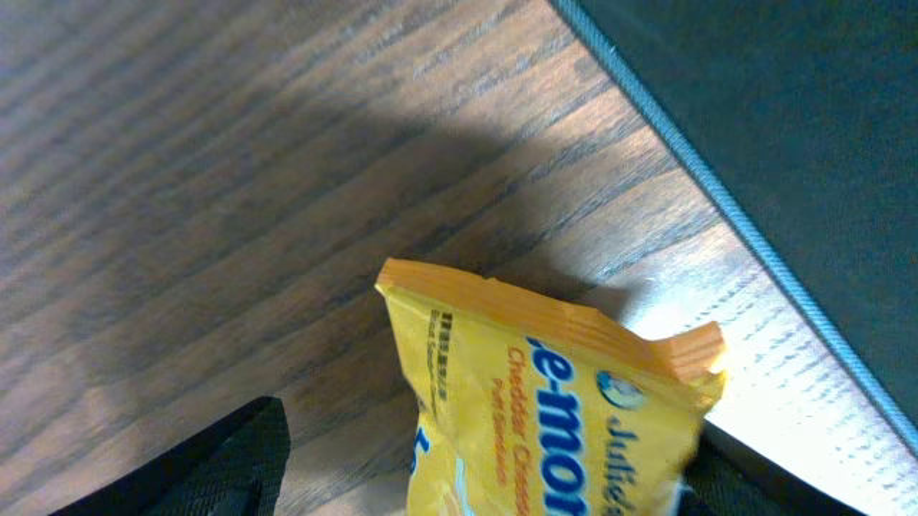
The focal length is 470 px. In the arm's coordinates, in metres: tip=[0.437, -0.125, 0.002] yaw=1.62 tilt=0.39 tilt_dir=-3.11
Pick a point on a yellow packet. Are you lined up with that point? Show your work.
Yellow packet: at (565, 403)
Where the gripper would land: (457, 423)
Offset right in the image ≈ 0.016 m
Offset up in the image ≈ 0.014 m
Image right, in the arm's axes = (cos(yaw), sin(yaw)) = (cos(1.62), sin(1.62)) = (-0.049, 0.999)
Image up, in the arm's axes = (-sin(yaw), cos(yaw)) = (-0.999, -0.049)
Move = offset right * image right + offset up * image up = 0.016 * (-0.049, 0.999) + 0.014 * (-0.999, -0.049) = (-0.015, 0.015) m
Target = tip + move = (0.437, -0.125) + (-0.015, 0.015) = (0.422, -0.110) m
Length of the move = sqrt((-0.015)^2 + 0.015^2) = 0.021 m
Lined up (within 0.02 m)? 0.021 >= 0.02, so no
